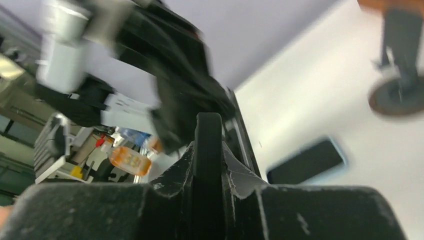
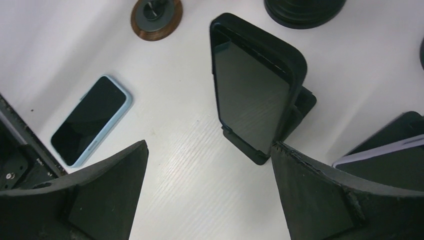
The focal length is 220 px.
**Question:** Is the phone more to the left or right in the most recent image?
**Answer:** left

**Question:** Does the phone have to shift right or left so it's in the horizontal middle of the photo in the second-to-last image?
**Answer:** left

